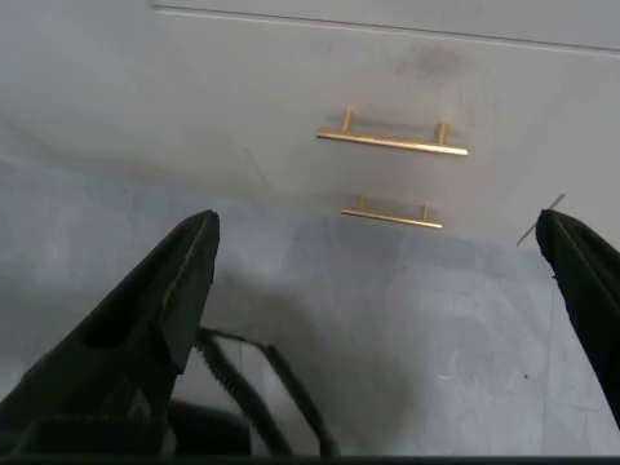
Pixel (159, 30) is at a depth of 35.0 centimeters.
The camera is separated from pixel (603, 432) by 65.9 centimeters.
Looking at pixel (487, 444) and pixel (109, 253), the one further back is pixel (109, 253).
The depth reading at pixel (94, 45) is 39.3 centimeters.
